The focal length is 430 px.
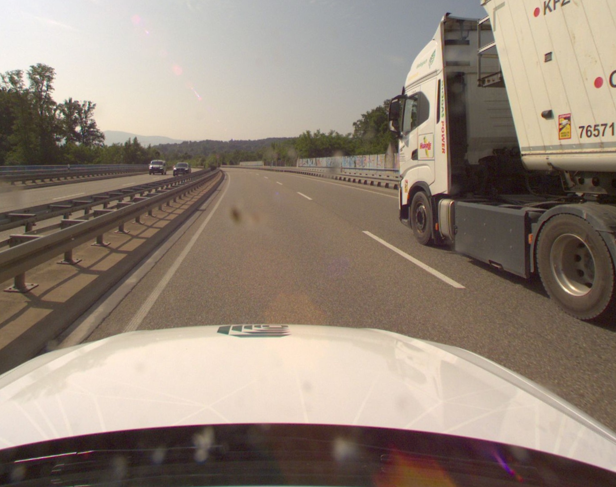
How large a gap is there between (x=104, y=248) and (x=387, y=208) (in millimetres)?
9539

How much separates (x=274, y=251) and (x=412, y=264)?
2.25 metres

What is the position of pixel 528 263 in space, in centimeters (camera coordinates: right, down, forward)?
(244, 17, 542)

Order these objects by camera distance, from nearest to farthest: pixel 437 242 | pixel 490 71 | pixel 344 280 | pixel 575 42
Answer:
pixel 575 42, pixel 344 280, pixel 490 71, pixel 437 242

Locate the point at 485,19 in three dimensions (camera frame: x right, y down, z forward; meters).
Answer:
(2.46, -3.08, 5.99)

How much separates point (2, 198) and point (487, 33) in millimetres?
20308

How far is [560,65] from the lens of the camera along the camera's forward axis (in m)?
4.54

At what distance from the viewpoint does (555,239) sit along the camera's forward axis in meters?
5.01

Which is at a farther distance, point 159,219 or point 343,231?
point 159,219

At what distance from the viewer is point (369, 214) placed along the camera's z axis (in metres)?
13.0

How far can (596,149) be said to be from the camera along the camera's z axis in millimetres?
4267

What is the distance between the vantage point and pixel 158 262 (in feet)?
21.6

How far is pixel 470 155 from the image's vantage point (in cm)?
647

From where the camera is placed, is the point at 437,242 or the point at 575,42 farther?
the point at 437,242

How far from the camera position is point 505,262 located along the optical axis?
5.97 m

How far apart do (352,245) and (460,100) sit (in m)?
3.09

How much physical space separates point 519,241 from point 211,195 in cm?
1573

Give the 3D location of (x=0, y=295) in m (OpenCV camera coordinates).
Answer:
(-3.30, 0.57, 4.42)

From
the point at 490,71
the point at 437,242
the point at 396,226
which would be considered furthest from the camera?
the point at 396,226

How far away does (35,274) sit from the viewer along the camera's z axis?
522cm

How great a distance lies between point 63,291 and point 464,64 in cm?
625

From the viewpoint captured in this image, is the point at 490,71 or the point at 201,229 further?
the point at 201,229

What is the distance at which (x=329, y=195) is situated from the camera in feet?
63.1
